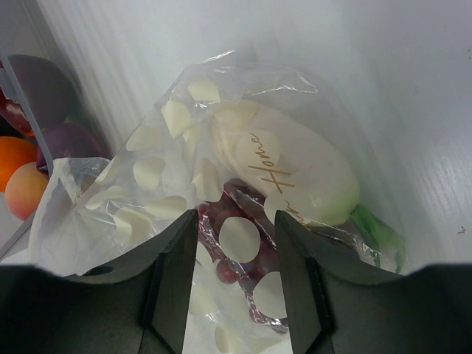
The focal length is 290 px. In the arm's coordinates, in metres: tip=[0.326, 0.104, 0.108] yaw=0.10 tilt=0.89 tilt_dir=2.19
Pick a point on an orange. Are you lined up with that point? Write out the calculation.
Orange: pixel (17, 151)
Where the gripper would land if it went straight down: (261, 206)
Gap right in the image ≈ -0.367 m
Gap up in the image ≈ 0.030 m
Image right, in the arm's axes = (cos(yaw), sin(yaw)) = (cos(0.10), sin(0.10)) = (0.995, 0.100)
Image up, in the arm's axes = (-sin(yaw), cos(yaw)) = (-0.100, 0.995)
Move = gap right × image right + gap up × image up = -0.367 × (0.995, 0.100) + 0.030 × (-0.100, 0.995) = (-0.368, -0.007) m
New position = tip + move = (0.326, 0.104) + (-0.368, -0.007) = (-0.042, 0.097) m
Distance to move = √((-0.368)² + (-0.007)²) = 0.368 m
Lined up (within 0.02 m)? 0.368 ≥ 0.02, so no
